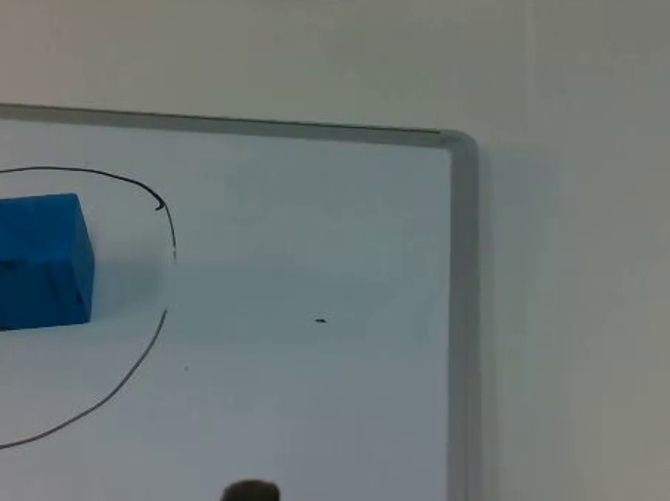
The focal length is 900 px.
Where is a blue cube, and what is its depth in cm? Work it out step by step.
Pixel: (31, 268)
Endpoints: (26, 198), (36, 327)
Span in pixels = √((36 − 26)² + (327 − 198)²) = 129 px
Real span ≈ 6.7 cm
Distance = focal length × real span / span in pixels = 900 × 6.7 / 129 = 46.7 cm
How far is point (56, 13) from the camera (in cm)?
69.2
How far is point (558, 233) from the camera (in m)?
0.527
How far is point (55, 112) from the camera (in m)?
0.602
